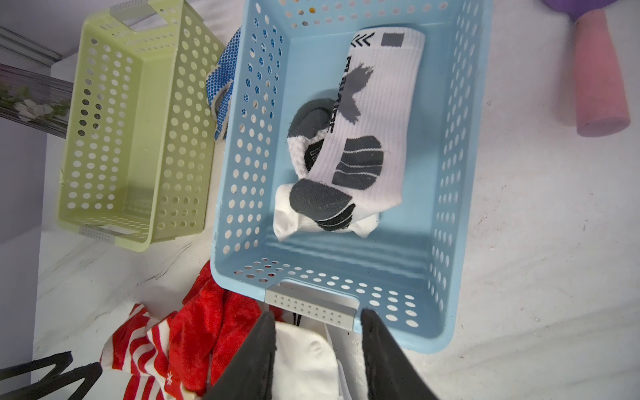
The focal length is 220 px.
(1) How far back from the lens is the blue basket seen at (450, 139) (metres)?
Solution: 0.199 metres
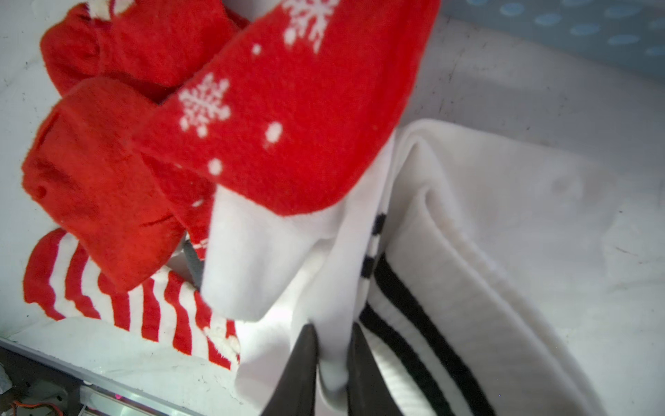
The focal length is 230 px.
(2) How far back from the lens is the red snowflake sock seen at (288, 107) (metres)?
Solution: 0.061 metres
